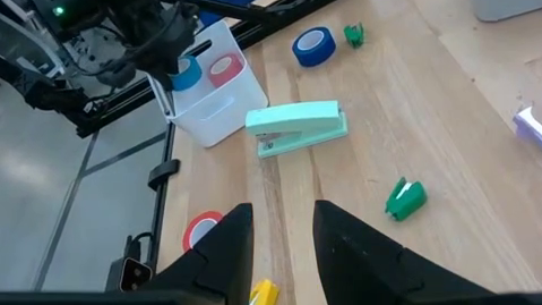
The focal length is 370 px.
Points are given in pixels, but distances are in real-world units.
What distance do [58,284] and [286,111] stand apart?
207.9 cm

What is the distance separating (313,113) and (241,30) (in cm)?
35.2

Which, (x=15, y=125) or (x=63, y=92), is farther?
(x=15, y=125)

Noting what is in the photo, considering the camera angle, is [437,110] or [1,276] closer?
[437,110]

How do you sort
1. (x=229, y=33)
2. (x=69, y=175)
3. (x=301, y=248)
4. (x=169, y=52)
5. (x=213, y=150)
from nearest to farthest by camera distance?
1. (x=301, y=248)
2. (x=169, y=52)
3. (x=213, y=150)
4. (x=229, y=33)
5. (x=69, y=175)

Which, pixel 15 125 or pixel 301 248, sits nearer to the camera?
pixel 301 248

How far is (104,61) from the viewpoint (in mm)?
502

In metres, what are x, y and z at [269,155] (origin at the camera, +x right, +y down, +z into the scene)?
(-0.002, 0.004, 0.481)

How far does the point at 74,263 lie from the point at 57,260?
0.18m

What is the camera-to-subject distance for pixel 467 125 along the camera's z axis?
1.230ft

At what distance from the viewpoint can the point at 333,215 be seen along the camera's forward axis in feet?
0.31

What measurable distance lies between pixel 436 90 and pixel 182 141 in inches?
15.13

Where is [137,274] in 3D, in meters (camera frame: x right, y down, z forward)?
(-0.159, 0.145, 0.424)

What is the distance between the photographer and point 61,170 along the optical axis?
2786mm

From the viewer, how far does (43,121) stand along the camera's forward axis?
3.66 metres

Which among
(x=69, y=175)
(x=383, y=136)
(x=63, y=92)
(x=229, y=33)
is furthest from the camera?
(x=69, y=175)

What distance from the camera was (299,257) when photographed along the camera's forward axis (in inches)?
14.70

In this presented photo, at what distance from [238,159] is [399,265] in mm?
449

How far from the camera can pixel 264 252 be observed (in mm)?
398

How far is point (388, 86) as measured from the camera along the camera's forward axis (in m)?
0.46

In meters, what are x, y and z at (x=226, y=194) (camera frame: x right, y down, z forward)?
(-0.059, 0.055, 0.479)

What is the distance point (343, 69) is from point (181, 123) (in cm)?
23.7

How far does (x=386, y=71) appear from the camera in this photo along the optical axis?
1.560ft
